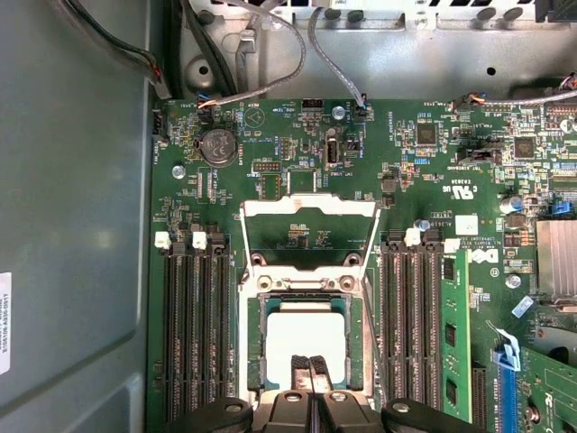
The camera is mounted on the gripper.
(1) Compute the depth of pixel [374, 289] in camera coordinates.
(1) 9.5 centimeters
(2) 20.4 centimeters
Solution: 2
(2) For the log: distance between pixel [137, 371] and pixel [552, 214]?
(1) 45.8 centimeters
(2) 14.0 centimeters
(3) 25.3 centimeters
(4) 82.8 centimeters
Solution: 3
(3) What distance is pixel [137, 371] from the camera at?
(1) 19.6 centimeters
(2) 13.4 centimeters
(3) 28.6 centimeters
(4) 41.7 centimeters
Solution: 1
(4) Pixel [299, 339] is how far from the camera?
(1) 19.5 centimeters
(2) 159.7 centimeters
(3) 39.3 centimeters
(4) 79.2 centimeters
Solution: 1
